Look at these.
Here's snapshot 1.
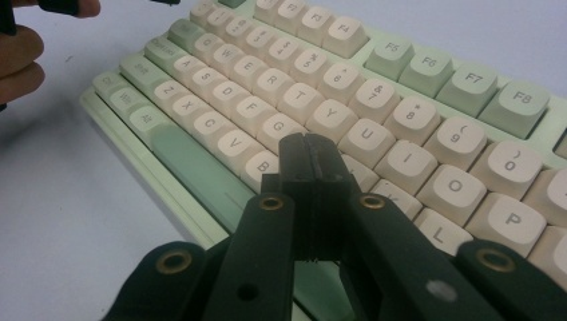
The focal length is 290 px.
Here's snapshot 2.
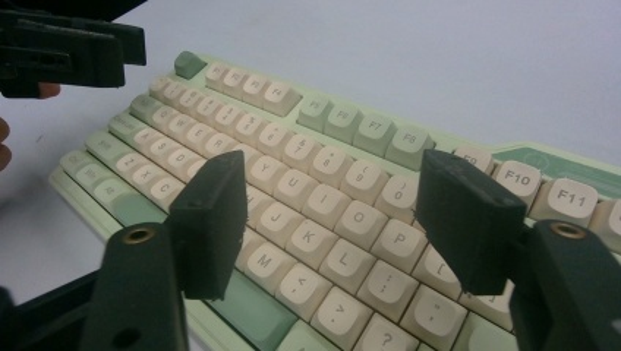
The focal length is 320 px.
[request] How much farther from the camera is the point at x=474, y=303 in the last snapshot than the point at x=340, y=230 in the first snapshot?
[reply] 3.1 cm
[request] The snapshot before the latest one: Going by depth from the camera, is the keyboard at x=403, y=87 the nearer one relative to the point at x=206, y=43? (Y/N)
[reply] Y
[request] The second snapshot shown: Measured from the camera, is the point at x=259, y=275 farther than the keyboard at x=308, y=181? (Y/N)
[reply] N
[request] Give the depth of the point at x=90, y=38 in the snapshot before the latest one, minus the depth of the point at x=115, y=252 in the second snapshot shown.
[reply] 18.9 cm
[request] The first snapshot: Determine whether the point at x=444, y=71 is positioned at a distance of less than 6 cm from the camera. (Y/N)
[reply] N
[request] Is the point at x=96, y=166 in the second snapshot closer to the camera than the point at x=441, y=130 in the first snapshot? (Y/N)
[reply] N
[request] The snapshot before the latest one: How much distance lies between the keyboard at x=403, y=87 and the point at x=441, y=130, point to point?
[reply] 3.2 cm
